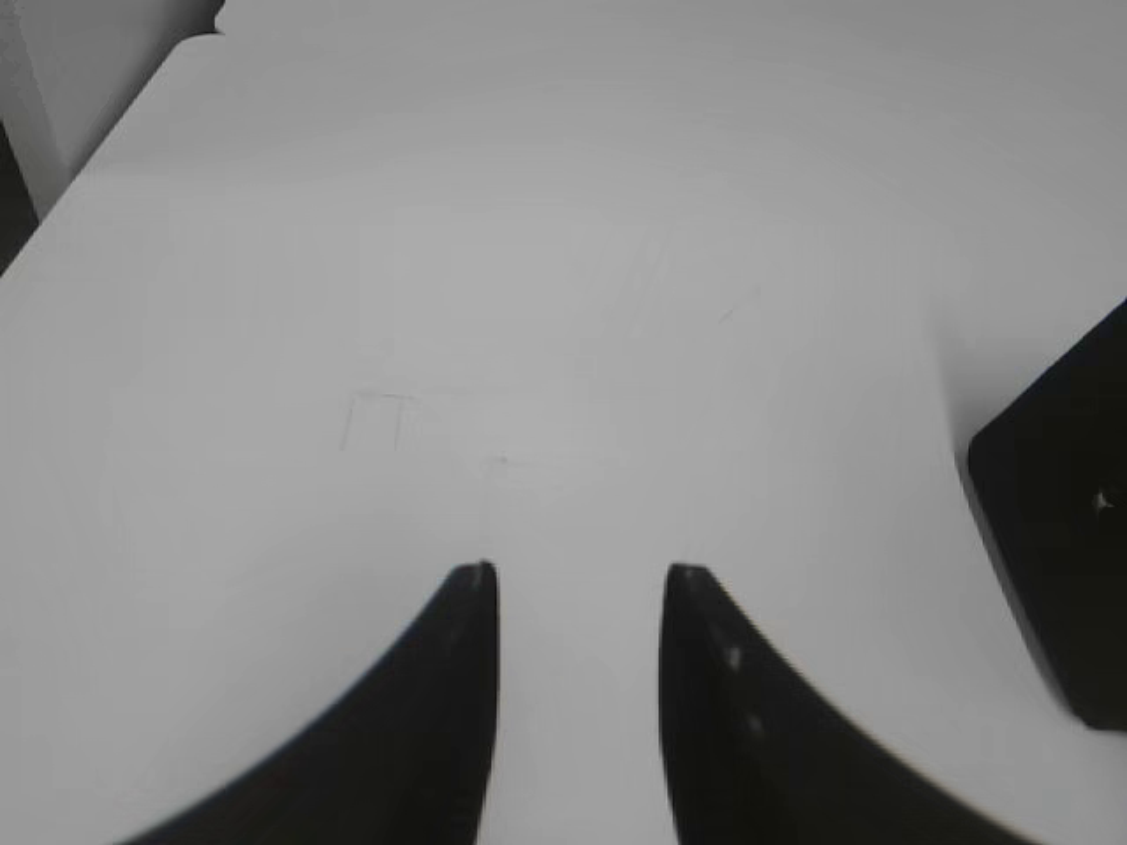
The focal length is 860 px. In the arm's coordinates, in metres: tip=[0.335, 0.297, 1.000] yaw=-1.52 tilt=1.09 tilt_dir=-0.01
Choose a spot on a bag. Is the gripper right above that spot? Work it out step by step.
Bag: at (1064, 530)
Where the gripper would land: below the picture
Gap right in the picture ~ 0.203 m
Gap up in the picture ~ 0.128 m
Picture right, in the arm's axes = (cos(yaw), sin(yaw)) = (cos(-1.52), sin(-1.52)) = (0.051, -0.999)
Picture up, in the arm's axes = (-sin(yaw), cos(yaw)) = (0.999, 0.051)
Move = gap right * picture right + gap up * picture up = 0.203 * (0.051, -0.999) + 0.128 * (0.999, 0.051) = (0.138, -0.196) m
Goal = tip + move = (0.335, 0.297) + (0.138, -0.196) = (0.473, 0.101) m
Length of the move = sqrt(0.138**2 + (-0.196)**2) = 0.240 m
Lined up (within 0.02 m)? 0.240 >= 0.02, so no
